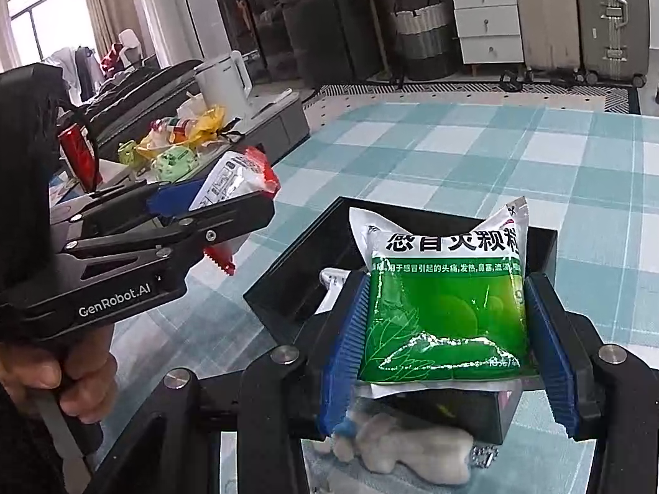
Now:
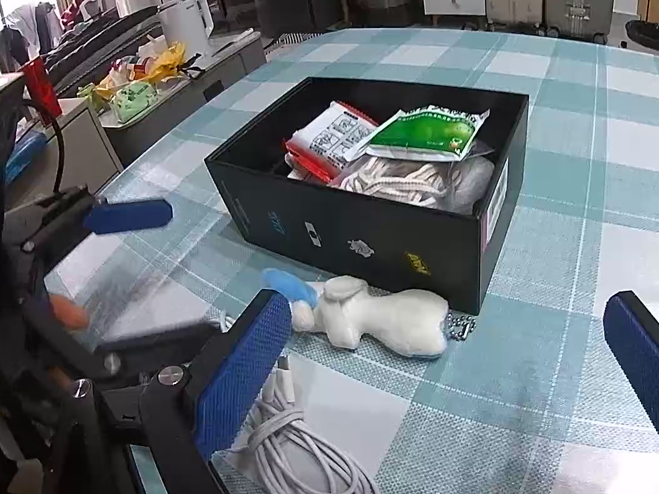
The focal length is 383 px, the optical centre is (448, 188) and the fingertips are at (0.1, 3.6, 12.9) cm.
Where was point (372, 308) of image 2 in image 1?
[404, 443]
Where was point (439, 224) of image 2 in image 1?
[464, 394]
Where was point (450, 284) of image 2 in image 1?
[475, 425]
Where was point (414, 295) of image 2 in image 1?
[443, 434]
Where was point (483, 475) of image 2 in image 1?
out of view
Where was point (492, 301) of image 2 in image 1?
[515, 431]
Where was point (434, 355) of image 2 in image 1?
[459, 484]
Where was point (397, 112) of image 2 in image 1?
[433, 239]
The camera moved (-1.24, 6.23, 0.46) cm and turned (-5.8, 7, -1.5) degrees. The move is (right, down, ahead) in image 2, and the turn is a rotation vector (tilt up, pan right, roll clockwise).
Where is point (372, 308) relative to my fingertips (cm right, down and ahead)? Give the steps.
Match in image 1: (404, 443)
Lens distortion: too large to triangulate
Depth by eye: about 17.8 cm
Right of the camera: about -3.7 cm
Down from the camera: about 5.9 cm
From the fingertips = (right, down, depth) - fingertips = (-3.7, 5.9, 17.8) - (0.1, 3.6, 12.9) = (-3.8, 2.3, 4.9) cm
Between the fingers? no
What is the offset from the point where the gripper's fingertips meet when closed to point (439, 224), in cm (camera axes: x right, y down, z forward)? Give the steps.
Match in image 1: (464, 394)
Lens distortion: too large to triangulate
Depth by eye: about 16.0 cm
Right of the camera = (x - centre x) * depth / focal length = (439 - 448) * 16.0 / 383 = -0.4 cm
Down from the camera = (y - centre y) * depth / focal length = (224 - 188) * 16.0 / 383 = 1.5 cm
From the fingertips = (right, down, depth) - fingertips = (-0.4, 1.5, 16.0) - (0.1, 3.6, 12.9) = (-0.5, -2.1, 3.1) cm
Between the fingers? no
